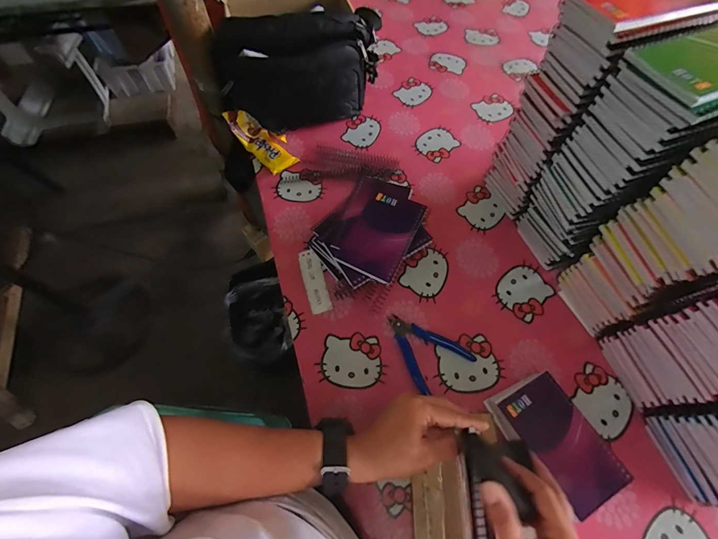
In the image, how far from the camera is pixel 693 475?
382 millimetres

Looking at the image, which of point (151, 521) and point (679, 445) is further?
point (679, 445)

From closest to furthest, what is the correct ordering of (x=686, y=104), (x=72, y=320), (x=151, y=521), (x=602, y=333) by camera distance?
(x=151, y=521)
(x=686, y=104)
(x=602, y=333)
(x=72, y=320)

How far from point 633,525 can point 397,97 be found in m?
0.749

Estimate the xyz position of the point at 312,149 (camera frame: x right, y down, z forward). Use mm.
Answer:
(-87, -226, 646)

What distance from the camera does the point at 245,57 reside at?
55.1 cm

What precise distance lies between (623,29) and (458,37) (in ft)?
1.918

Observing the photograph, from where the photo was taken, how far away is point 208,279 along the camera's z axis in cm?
141.6

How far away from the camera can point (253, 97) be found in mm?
588

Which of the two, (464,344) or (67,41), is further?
(67,41)

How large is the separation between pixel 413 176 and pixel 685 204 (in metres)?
0.376

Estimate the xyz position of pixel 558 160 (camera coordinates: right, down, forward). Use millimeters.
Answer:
(248, -135, 428)

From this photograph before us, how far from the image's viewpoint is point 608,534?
1.238 feet

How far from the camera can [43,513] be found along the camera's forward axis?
17.0 centimetres

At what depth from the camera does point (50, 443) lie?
0.684ft

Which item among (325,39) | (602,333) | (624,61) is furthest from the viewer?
(325,39)

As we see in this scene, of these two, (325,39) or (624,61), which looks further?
(325,39)

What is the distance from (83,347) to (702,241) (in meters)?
1.610

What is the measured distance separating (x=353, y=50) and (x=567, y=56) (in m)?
0.332

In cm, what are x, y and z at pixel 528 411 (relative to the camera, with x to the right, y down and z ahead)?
(19.8, 16.6, 40.6)

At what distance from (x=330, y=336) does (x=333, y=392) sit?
73 millimetres

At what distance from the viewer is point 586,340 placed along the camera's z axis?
1.558 feet

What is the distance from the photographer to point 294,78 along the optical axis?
1.908 feet
